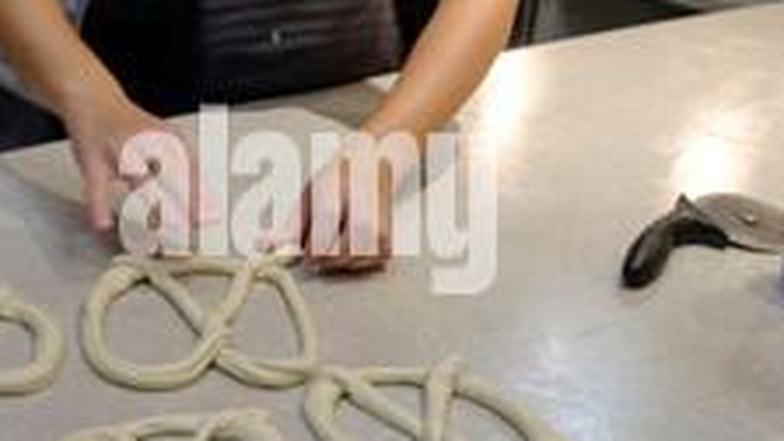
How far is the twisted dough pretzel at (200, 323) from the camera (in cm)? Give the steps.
Edge pixels: (80, 332), (316, 332)
Physical size ≈ 17.1 cm
Size in pixels = 316 − 80 = 236 px
Focal length ≈ 1460 px
Depth = focal length × physical size / size in pixels = 1460 × 17.1 / 236 = 105.8 cm
